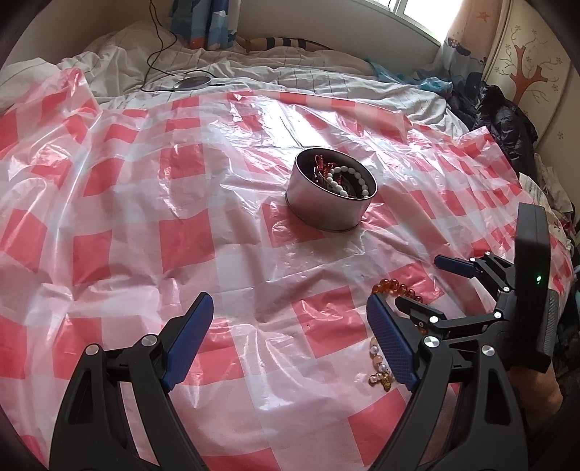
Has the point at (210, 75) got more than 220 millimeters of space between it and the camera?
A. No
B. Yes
B
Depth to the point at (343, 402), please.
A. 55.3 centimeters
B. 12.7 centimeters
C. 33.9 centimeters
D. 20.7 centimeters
B
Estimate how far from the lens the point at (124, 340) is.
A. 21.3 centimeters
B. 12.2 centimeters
B
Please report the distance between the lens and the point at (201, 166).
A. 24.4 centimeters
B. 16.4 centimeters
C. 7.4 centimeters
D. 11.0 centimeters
A
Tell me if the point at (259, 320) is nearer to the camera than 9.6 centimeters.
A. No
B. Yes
A
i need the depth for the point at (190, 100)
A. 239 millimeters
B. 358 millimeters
B
